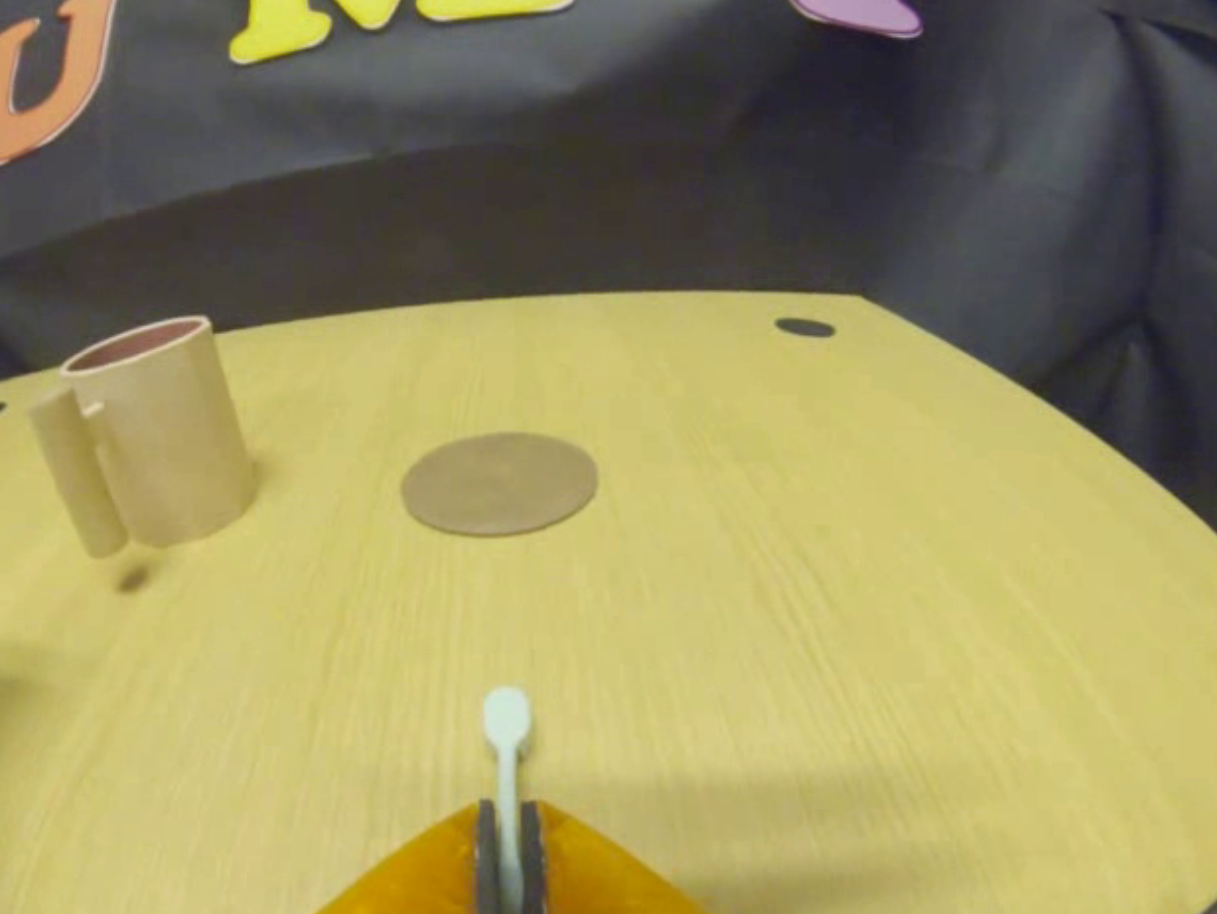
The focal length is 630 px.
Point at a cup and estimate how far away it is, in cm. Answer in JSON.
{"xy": [150, 431], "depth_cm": 24.1}
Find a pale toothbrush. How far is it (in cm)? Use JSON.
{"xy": [505, 737], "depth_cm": 16.3}
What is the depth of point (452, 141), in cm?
49.5
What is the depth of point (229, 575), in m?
0.248
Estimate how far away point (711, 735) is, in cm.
16.9
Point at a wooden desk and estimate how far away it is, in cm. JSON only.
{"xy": [829, 630], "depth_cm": 19.9}
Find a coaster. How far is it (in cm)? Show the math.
Location: (500, 482)
Edge pixels: (403, 483), (598, 483)
Span in pixels = 598 − 403 = 195 px
Actual span ≈ 9.3 cm
Depth = focal length × actual span / span in pixels = 630 × 9.3 / 195 = 30.0 cm
